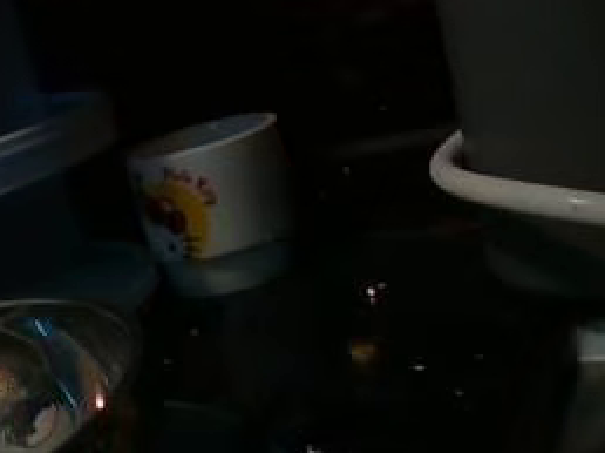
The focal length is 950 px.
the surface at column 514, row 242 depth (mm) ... 427
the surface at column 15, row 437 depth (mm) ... 258
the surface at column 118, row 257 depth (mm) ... 552
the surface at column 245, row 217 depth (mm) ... 502
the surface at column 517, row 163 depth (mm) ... 414
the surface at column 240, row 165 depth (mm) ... 497
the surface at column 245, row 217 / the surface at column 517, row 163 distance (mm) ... 148
